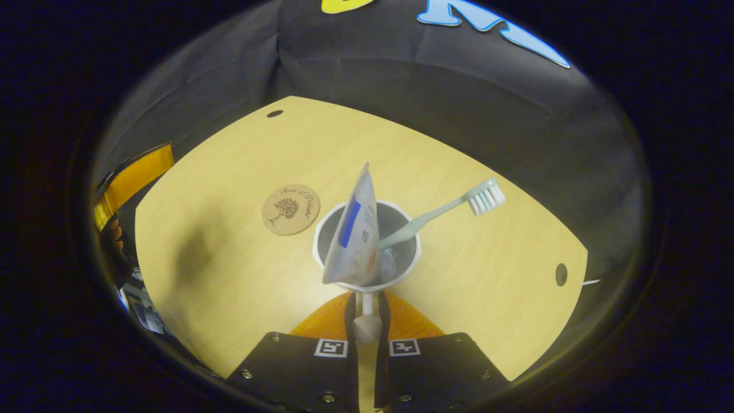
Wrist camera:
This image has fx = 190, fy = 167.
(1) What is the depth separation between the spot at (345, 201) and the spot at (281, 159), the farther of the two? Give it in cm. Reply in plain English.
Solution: Just about 6.1 cm.
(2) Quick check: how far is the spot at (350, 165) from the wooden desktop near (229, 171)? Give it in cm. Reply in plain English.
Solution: Straight line: 27.5 cm.
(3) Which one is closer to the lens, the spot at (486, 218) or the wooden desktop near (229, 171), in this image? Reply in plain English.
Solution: The spot at (486, 218), it seems.
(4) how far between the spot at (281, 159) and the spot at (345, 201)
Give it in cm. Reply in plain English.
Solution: Roughly 18.8 cm in a straight line.
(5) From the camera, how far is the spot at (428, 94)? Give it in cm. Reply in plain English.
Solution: Estimated at 33.5 cm.
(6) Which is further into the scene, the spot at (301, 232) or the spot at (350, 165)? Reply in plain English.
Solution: My answer is the spot at (350, 165).
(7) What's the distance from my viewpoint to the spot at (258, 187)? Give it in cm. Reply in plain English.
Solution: It's roughly 30.0 cm from the lens.
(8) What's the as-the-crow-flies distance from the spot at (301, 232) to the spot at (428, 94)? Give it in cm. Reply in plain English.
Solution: roughly 45.2 cm
